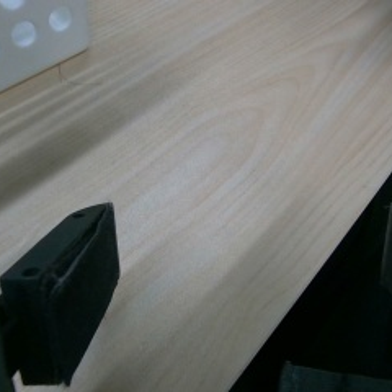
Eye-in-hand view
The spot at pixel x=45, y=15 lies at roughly 0.133 meters from the camera.
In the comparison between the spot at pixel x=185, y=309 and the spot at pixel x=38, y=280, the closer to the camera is the spot at pixel x=38, y=280.
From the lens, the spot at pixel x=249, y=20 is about 0.190 meters away.
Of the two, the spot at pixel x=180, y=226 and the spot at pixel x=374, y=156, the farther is the spot at pixel x=374, y=156.
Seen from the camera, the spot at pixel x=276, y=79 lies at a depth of 0.171 meters.
